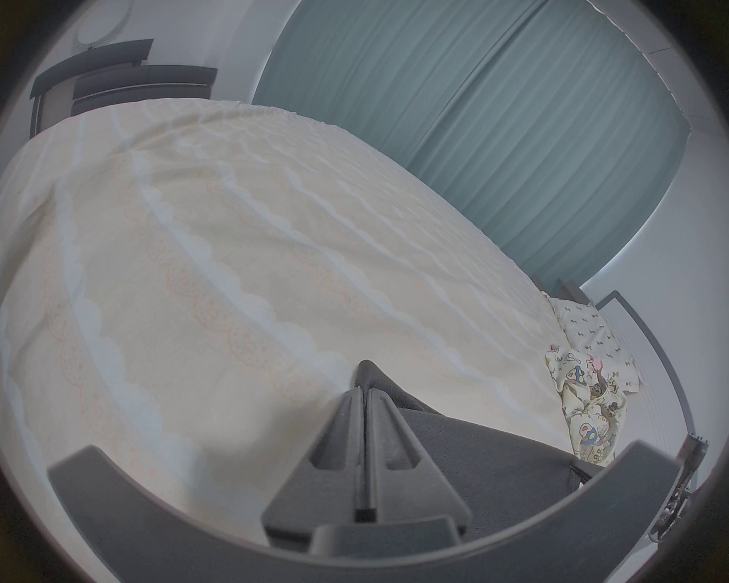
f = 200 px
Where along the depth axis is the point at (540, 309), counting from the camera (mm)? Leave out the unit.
595
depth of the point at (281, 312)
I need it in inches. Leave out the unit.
4
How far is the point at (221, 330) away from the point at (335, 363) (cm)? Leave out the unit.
6
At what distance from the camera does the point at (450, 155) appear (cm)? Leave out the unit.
108
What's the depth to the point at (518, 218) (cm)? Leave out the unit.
110
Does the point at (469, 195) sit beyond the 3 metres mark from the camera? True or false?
false
